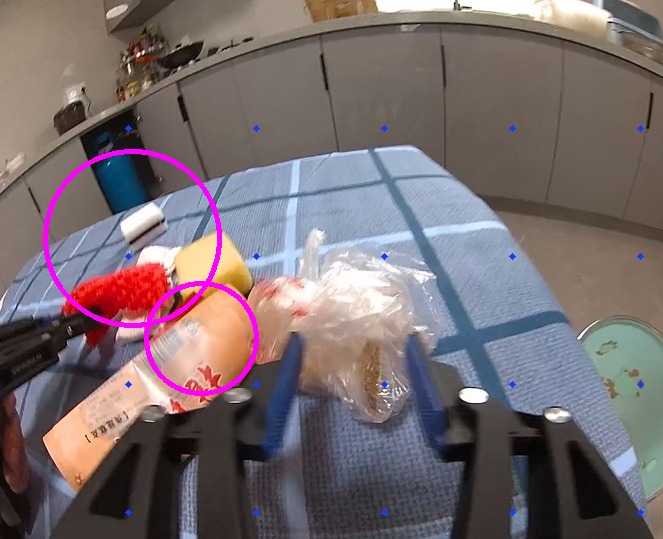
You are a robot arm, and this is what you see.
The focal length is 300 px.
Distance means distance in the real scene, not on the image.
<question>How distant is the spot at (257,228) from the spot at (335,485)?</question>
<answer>approx 9.1 inches</answer>
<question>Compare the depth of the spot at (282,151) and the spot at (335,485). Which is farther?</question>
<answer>Looks like the spot at (282,151).</answer>
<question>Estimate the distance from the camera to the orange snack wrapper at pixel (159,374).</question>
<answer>Around 5.4 inches.</answer>
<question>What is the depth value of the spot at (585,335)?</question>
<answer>It's about 8.5 inches away.</answer>
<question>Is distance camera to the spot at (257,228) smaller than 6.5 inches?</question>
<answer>no</answer>
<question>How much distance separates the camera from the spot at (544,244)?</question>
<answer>I'd say 34.1 inches.</answer>
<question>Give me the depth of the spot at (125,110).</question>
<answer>49.6 inches from the camera.</answer>
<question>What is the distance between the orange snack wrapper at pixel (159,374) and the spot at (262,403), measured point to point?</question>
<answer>About 3.9 inches.</answer>
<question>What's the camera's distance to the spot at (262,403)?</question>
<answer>3.0 inches.</answer>
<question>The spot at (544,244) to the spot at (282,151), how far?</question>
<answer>My estimate is 44.7 inches.</answer>
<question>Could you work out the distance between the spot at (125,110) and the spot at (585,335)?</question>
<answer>About 83.2 inches apart.</answer>
